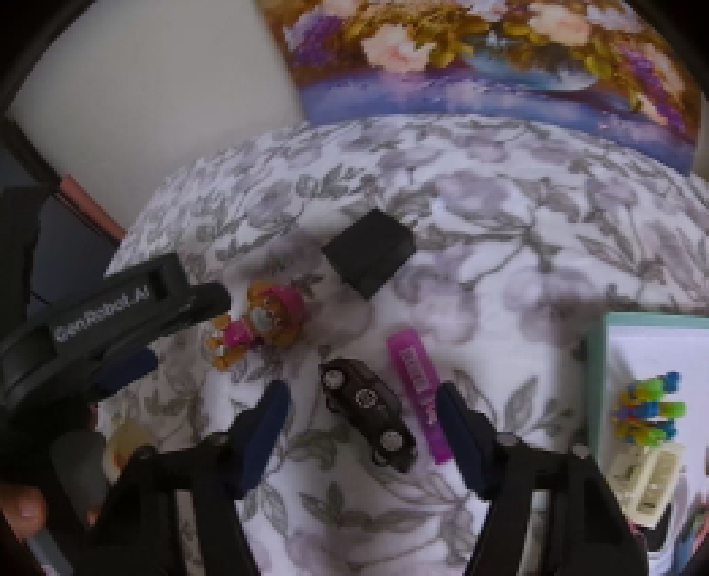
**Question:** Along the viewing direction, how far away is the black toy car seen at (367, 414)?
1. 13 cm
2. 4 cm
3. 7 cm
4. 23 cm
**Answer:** 1.

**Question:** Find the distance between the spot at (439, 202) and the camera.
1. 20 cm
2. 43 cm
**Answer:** 1.

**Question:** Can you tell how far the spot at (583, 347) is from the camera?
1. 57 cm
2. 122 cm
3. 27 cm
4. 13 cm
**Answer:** 4.

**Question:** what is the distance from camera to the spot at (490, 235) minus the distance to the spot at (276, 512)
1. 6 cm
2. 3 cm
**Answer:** 2.

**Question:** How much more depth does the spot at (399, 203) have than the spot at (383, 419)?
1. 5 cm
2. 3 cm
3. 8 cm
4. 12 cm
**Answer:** 3.

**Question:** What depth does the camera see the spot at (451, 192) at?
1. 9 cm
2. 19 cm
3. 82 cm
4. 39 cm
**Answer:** 2.

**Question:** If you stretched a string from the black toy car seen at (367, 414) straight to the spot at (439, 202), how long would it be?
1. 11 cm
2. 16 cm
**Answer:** 2.

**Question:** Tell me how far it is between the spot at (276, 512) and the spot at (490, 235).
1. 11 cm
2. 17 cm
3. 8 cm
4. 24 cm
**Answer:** 4.

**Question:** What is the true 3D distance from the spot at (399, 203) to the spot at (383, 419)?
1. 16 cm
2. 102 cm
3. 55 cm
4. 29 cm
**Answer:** 1.

